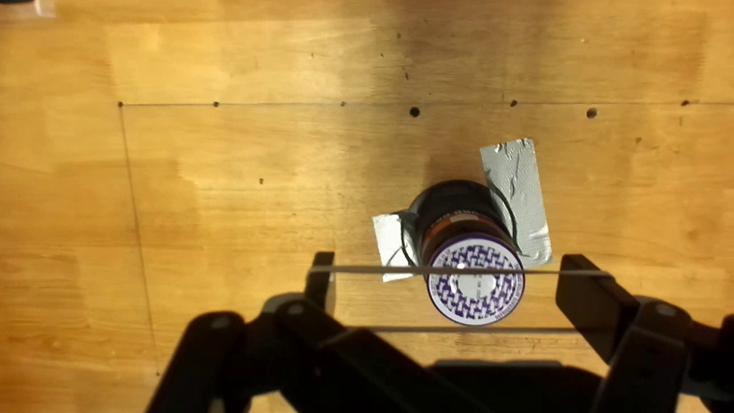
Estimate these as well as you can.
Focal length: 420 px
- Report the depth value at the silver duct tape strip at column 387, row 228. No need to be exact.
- The silver duct tape strip at column 387, row 228 sits 43 centimeters from the camera.
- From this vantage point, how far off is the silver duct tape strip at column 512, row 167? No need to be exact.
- Measured from the camera, the silver duct tape strip at column 512, row 167 is 41 centimeters away.
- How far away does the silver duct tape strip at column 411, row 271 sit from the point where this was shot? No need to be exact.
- Seen from the camera, the silver duct tape strip at column 411, row 271 lies at a depth of 42 centimeters.
